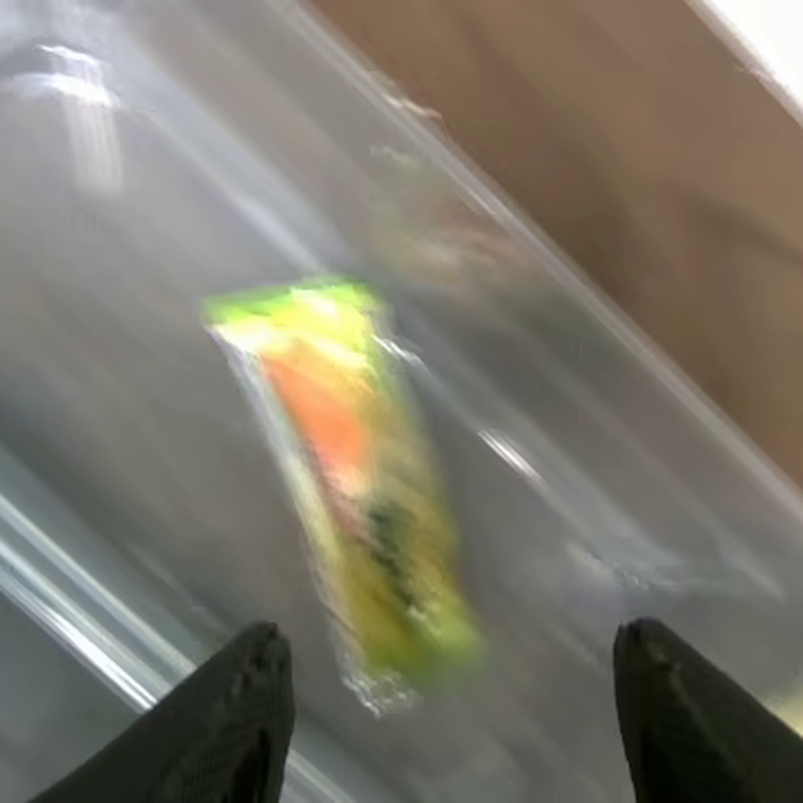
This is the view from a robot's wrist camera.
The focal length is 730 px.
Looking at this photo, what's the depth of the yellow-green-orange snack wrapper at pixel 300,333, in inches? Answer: 9.7 inches
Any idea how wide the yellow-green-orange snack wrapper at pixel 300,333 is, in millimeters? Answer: 51 millimeters
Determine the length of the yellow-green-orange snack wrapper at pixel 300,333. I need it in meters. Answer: 0.147 meters
